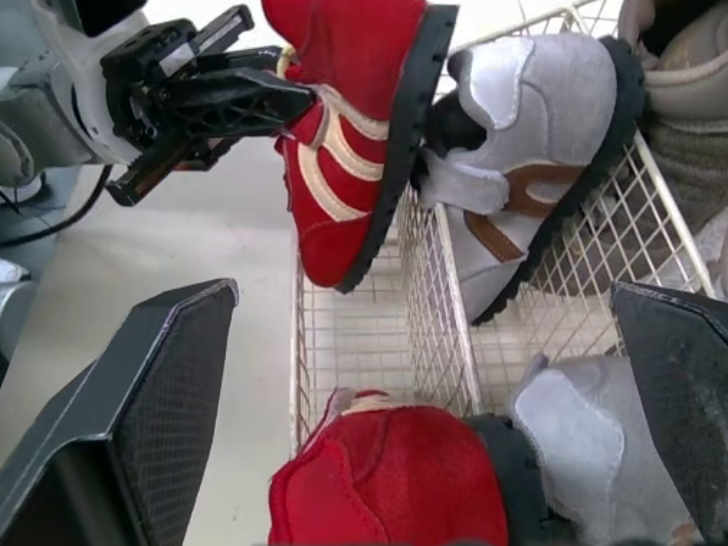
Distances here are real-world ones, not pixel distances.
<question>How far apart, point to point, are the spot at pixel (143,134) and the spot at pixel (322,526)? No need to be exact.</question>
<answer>Close to 21 cm.</answer>
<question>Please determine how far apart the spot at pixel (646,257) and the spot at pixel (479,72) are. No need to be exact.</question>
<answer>It's about 10 cm.</answer>
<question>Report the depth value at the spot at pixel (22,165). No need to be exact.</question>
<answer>It's about 32 cm away.</answer>
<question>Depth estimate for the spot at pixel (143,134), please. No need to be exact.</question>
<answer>About 27 cm from the camera.</answer>
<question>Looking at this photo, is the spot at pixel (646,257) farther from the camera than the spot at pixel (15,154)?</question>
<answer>nope</answer>
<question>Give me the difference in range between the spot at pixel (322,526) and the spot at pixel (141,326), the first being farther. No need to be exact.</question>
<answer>by 6 cm</answer>
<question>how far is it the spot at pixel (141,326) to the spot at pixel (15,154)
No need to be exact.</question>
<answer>Around 29 cm.</answer>
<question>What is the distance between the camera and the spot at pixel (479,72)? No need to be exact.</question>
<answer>The spot at pixel (479,72) sits about 21 cm away.</answer>
